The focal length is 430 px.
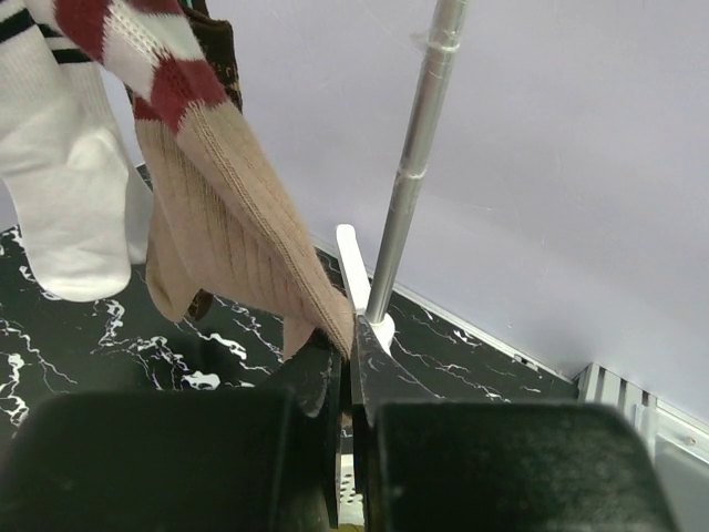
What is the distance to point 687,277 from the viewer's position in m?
0.466

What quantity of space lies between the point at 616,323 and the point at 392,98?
0.396 metres

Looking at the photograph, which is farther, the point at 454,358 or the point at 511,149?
the point at 454,358

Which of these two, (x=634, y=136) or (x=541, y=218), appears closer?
(x=634, y=136)

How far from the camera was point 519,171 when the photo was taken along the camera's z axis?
49.2cm

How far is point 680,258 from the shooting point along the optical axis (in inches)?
18.05

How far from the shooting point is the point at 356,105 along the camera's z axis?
54.7cm

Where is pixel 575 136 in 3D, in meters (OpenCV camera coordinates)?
(0.226, -0.137, 0.441)

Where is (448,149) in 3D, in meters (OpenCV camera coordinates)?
(0.111, -0.146, 0.521)

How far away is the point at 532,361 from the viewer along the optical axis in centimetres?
60.3

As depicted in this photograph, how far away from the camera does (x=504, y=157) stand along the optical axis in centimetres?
49.2

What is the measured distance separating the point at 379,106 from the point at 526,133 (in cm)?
17.8

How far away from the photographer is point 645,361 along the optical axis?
55.3 centimetres

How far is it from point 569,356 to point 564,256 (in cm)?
16.8

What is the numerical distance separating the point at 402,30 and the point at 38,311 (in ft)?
1.704

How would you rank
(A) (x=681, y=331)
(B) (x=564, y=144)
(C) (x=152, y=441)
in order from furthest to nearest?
(A) (x=681, y=331)
(B) (x=564, y=144)
(C) (x=152, y=441)

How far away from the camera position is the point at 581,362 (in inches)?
23.82
